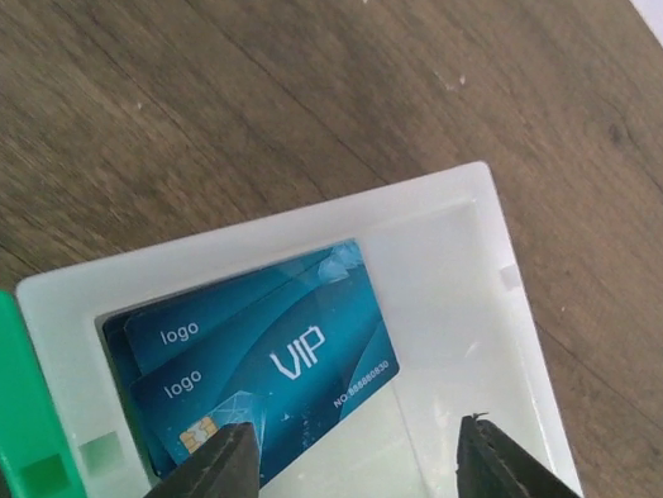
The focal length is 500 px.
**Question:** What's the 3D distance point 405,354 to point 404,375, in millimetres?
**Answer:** around 11 millimetres

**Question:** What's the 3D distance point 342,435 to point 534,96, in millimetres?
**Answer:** around 206 millimetres

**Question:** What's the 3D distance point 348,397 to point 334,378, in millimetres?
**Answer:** around 10 millimetres

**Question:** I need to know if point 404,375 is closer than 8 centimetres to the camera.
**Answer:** no

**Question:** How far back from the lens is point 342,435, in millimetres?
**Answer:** around 195 millimetres

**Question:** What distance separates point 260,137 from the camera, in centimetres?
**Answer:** around 20.1 centimetres

